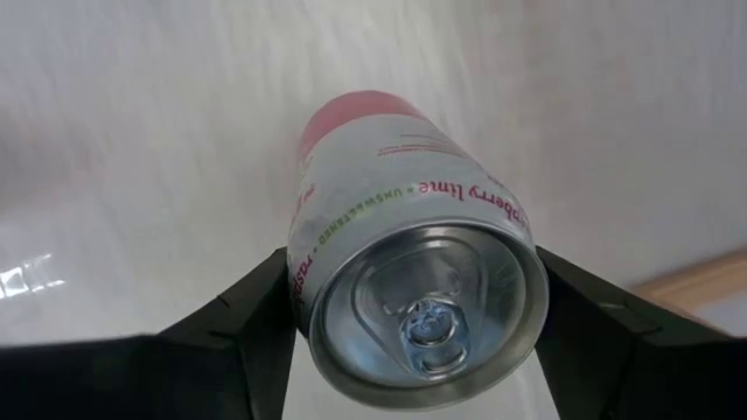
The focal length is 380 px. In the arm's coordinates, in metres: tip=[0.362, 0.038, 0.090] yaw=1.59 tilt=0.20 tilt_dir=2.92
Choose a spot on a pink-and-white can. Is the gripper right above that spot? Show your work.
Pink-and-white can: pixel (416, 291)
Spot straight below the gripper: (409, 274)
Error right in the image ≈ -0.003 m
Error up in the image ≈ 0.005 m, after correcting for the viewing angle (in raw pixels, the point is below the landing spot)
Image right, in the arm's axes = (cos(yaw), sin(yaw)) = (cos(1.59), sin(1.59)) = (-0.019, 1.000)
Image up, in the arm's axes = (-sin(yaw), cos(yaw)) = (-1.000, -0.019)
Move = error right × image right + error up × image up = -0.003 × (-0.019, 1.000) + 0.005 × (-1.000, -0.019) = (-0.005, -0.003) m
Target = tip + move = (0.362, 0.038) + (-0.005, -0.003) = (0.357, 0.035) m
Distance to move = √((-0.005)² + (-0.003)²) = 0.006 m
Lined up (within 0.02 m)? 0.006 < 0.02, so yes
